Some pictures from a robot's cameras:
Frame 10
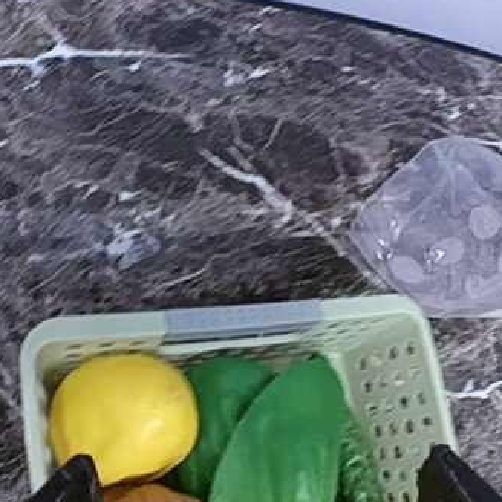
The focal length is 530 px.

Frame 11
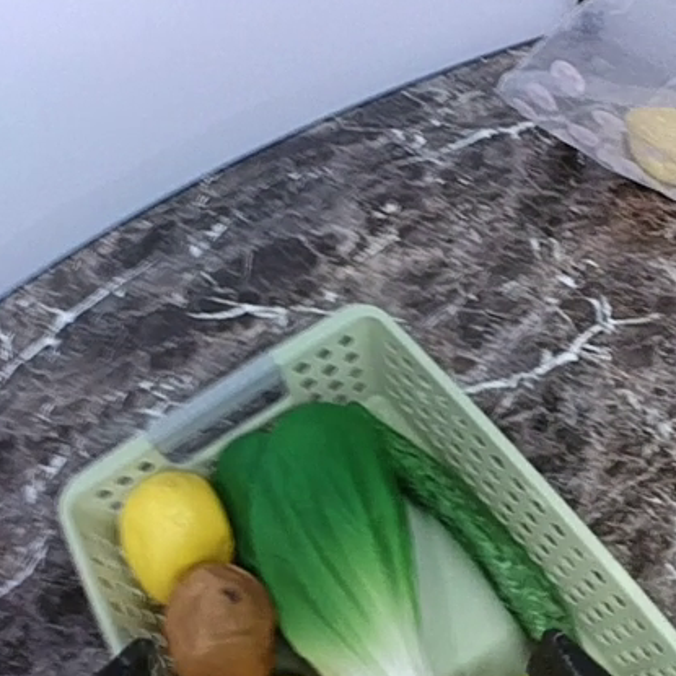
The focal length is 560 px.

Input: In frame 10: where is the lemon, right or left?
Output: Left
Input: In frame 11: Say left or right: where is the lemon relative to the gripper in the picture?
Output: Left
